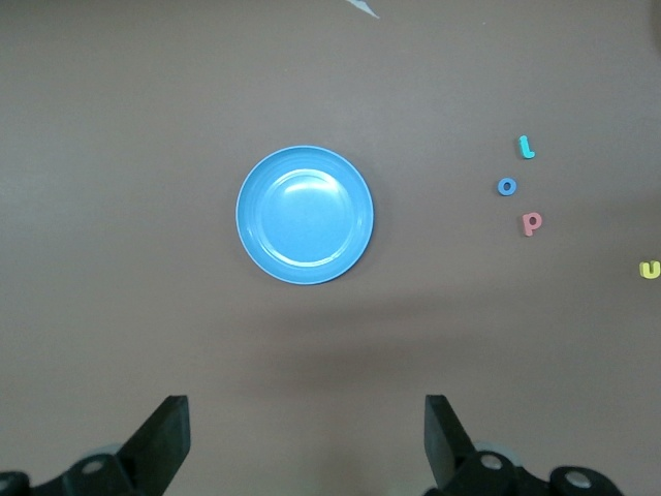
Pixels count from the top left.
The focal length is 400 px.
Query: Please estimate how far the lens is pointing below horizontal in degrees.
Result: 83
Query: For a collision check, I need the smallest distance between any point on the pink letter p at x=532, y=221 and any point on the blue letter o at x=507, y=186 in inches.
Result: 1.4
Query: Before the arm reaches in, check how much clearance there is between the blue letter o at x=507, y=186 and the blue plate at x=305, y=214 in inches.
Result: 7.0
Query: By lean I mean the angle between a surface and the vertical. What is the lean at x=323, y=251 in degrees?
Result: 87
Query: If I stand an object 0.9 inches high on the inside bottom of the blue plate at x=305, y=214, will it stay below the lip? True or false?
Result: False
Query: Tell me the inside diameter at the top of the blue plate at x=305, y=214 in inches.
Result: 7.3
